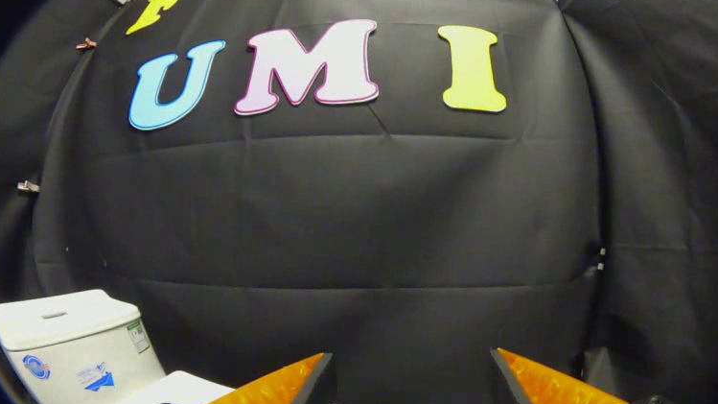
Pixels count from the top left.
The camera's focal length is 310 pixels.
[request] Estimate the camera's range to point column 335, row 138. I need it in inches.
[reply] 28.3 in
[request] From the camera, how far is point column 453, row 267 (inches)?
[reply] 25.9 in
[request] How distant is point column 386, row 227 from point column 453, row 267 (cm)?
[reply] 18.1 cm
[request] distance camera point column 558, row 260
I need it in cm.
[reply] 64.8 cm
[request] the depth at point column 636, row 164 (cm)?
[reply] 52.8 cm
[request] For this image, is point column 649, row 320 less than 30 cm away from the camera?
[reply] no
